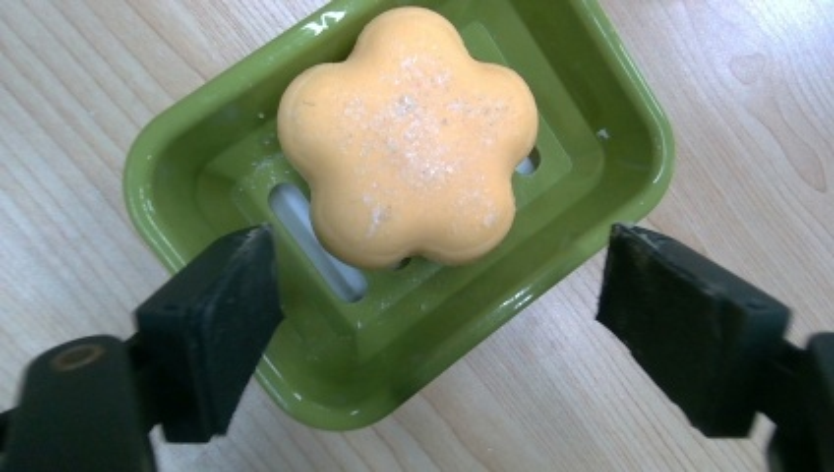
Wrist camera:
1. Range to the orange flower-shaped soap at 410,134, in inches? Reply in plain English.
The orange flower-shaped soap at 410,134 has a depth from the camera of 3.1 in.
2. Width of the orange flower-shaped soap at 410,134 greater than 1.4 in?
Yes.
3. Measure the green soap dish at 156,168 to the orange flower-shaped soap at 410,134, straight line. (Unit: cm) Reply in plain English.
The distance of the green soap dish at 156,168 from the orange flower-shaped soap at 410,134 is about 6.0 cm.
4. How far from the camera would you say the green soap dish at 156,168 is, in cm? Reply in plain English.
The estimated depth of the green soap dish at 156,168 from the camera is 9.6 cm.
